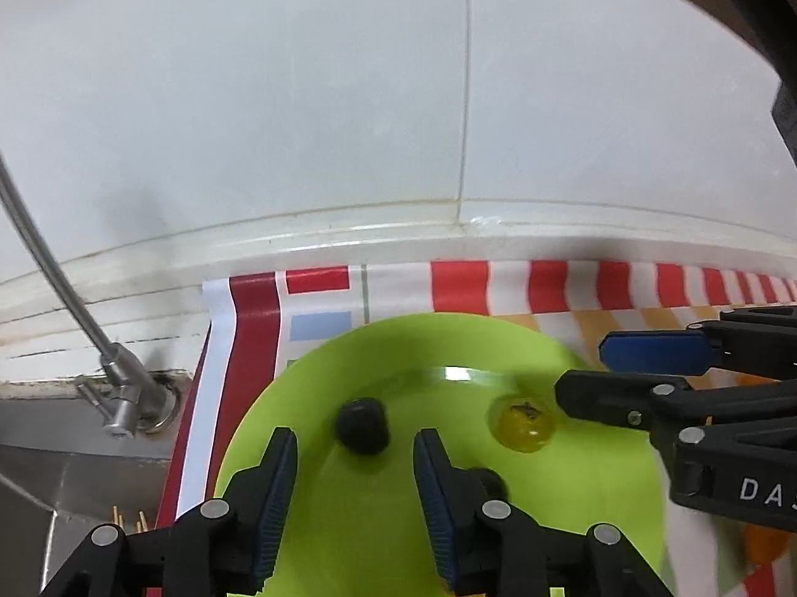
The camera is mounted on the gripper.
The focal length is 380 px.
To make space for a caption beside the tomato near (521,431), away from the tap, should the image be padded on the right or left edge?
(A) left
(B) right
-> B
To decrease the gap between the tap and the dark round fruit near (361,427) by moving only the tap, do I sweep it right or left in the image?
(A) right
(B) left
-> A
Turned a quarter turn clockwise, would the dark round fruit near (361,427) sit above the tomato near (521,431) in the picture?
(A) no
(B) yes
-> B
